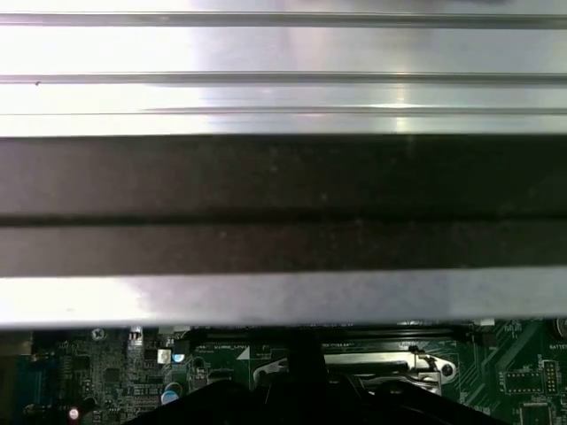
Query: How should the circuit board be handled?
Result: Gently, by its edges, avoiding static
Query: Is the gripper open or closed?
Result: The view doesn't make it clear whether the gripper is open or closed.
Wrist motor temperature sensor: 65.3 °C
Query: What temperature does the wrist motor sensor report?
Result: 65.3 °C
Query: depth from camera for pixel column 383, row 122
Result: 21.4 cm
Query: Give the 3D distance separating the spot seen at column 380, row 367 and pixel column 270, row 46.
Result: 19.3 cm
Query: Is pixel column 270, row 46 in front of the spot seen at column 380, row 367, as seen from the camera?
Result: nope
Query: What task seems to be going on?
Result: Working on a computer circuit board
